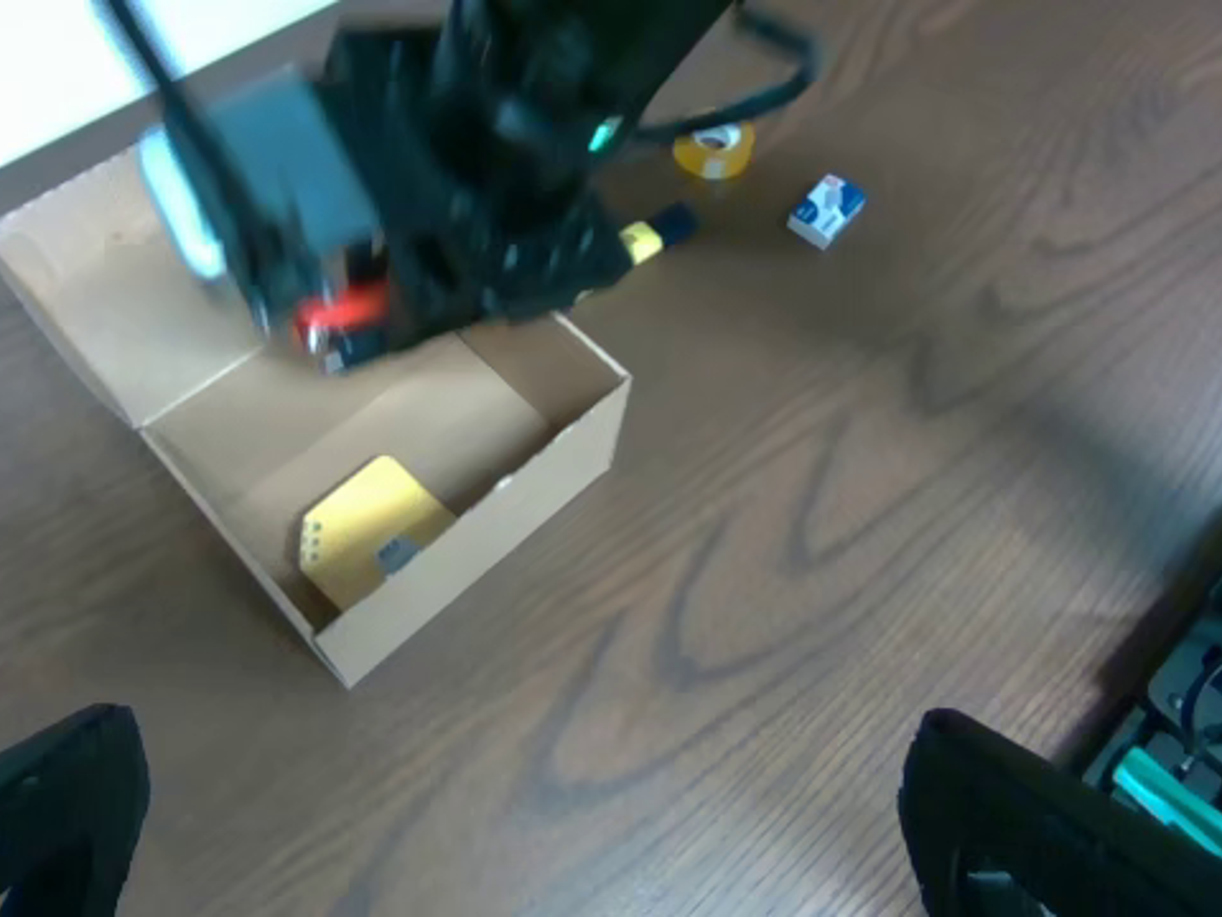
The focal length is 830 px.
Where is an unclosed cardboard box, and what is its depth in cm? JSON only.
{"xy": [492, 408], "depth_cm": 50.3}
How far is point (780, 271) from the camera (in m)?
0.555
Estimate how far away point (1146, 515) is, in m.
0.478
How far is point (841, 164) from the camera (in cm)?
60.4
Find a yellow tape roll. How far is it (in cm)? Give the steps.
Position in the image: (711, 164)
Edges: (677, 162), (752, 146)
Size in the image = sqrt((752 - 677)^2 + (162 - 146)^2) = 77 px
Real size ≈ 5.3 cm
Depth = focal length * real size / size in the image = 830 * 5.3 / 77 = 57.1 cm
